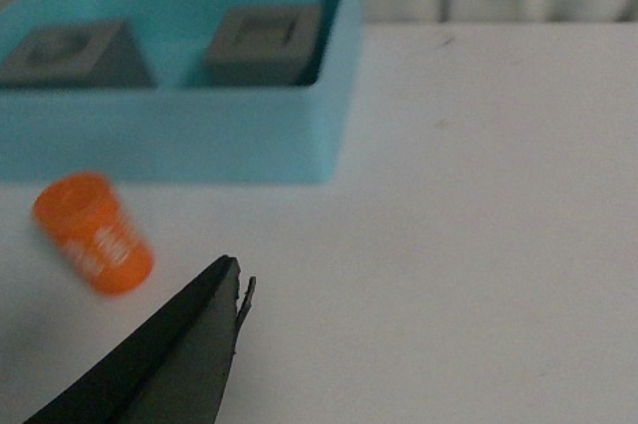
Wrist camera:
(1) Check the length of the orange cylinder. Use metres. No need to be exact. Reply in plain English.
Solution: 0.09m or so.
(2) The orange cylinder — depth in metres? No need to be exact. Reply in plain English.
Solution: The depth is 0.33m.
